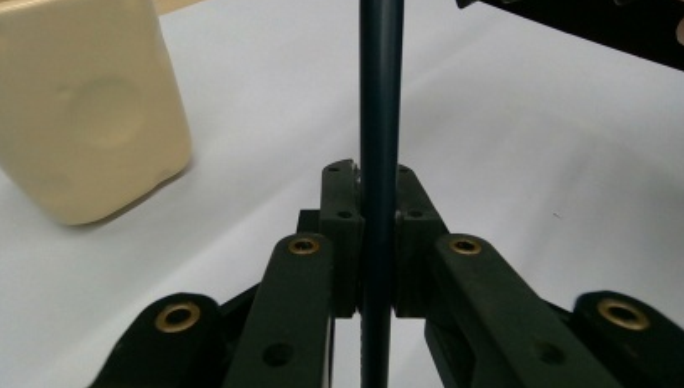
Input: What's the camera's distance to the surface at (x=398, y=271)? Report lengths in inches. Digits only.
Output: 3.3
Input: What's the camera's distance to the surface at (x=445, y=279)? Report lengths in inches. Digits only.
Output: 2.8
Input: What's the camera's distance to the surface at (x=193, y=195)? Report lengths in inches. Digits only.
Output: 8.4
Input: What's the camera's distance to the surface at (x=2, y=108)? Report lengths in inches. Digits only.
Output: 5.1
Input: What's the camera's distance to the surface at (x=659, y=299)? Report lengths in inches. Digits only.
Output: 7.8
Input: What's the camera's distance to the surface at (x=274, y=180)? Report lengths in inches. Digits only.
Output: 8.9
